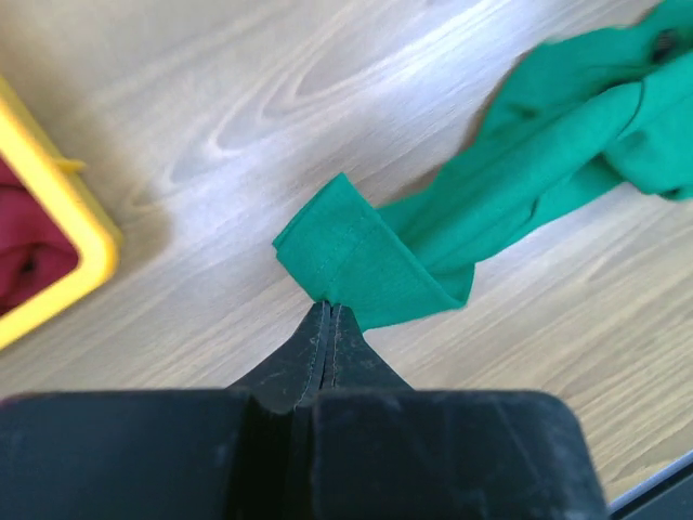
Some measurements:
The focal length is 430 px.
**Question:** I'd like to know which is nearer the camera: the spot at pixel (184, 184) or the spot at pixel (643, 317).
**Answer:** the spot at pixel (184, 184)

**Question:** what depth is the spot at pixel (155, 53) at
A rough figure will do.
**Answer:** 24 cm

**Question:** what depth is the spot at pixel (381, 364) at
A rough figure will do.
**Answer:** 9 cm

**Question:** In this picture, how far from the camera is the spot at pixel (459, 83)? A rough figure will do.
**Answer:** 27 cm

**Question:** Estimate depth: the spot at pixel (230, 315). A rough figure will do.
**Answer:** 28 cm

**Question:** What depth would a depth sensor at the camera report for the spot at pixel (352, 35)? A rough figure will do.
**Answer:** 25 cm

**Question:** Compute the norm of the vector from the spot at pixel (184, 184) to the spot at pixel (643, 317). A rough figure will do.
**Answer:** 34 cm

